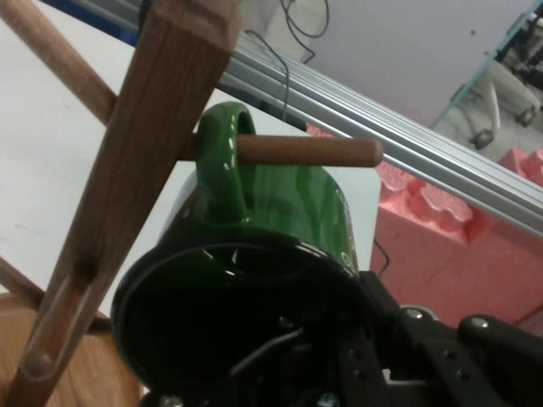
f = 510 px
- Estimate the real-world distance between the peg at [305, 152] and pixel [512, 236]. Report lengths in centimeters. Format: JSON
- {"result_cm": 96.0}
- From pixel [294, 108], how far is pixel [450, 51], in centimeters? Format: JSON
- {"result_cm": 32.7}
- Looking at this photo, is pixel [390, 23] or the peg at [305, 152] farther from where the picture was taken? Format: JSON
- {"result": "pixel [390, 23]"}
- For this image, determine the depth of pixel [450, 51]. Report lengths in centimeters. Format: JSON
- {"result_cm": 94.4}
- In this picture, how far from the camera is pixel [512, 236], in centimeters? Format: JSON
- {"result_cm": 99.0}
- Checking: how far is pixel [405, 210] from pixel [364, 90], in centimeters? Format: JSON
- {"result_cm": 25.4}
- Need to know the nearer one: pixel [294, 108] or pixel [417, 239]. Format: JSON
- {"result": "pixel [294, 108]"}
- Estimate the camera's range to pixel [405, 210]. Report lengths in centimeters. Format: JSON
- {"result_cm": 102.8}
